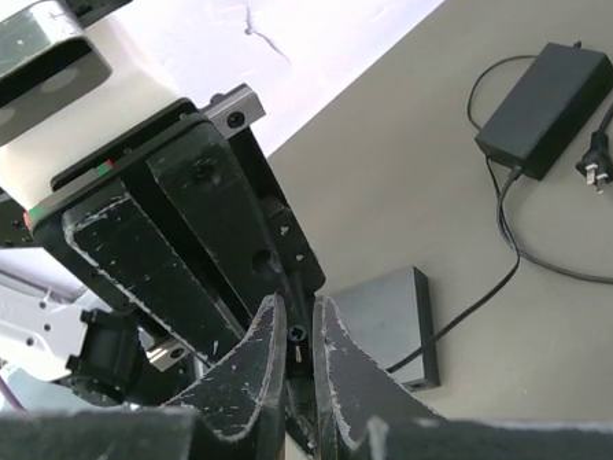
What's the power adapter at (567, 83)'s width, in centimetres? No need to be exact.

6 cm

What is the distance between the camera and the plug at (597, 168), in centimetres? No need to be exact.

40 cm

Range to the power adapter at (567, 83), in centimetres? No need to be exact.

43 cm

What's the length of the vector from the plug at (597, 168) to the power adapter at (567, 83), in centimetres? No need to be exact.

8 cm

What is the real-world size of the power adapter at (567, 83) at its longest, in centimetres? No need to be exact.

11 cm

